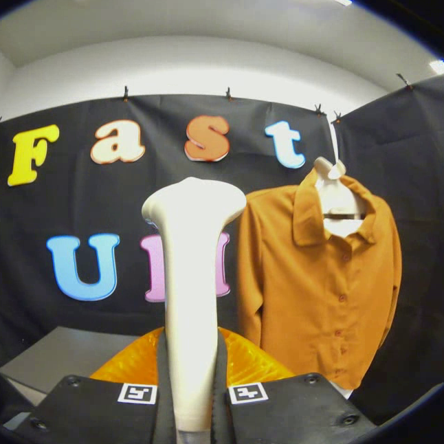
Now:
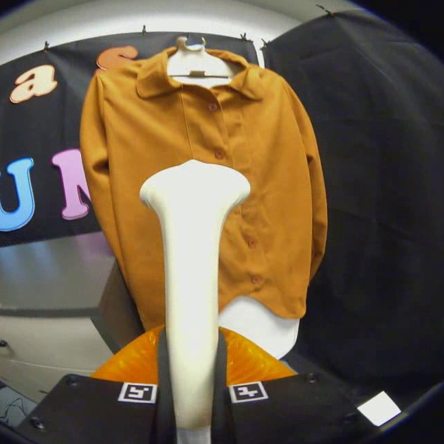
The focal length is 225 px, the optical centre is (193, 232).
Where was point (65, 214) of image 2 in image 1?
[149, 296]
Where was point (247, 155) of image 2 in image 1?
[358, 295]
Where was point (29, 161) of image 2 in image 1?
[115, 239]
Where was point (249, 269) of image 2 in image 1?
[337, 366]
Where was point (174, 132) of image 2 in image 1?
[316, 282]
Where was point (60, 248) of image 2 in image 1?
hidden
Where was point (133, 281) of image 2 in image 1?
hidden
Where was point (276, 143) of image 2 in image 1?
[378, 280]
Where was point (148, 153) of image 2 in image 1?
[298, 300]
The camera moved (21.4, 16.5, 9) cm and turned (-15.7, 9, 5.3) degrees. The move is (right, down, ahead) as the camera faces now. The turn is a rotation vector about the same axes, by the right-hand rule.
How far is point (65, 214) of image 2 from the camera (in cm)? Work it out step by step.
Same point in image 1: (149, 296)
Lens distortion: too large to triangulate
Depth ≈ 81.2 cm
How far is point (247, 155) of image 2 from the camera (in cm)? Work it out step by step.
Same point in image 1: (358, 295)
Lens distortion: too large to triangulate
Depth ≈ 36.3 cm
